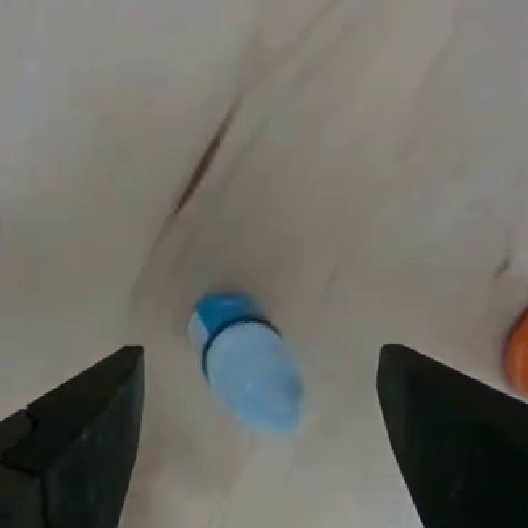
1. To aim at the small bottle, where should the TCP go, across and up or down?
0.0 centimetres left, then 0.4 centimetres up
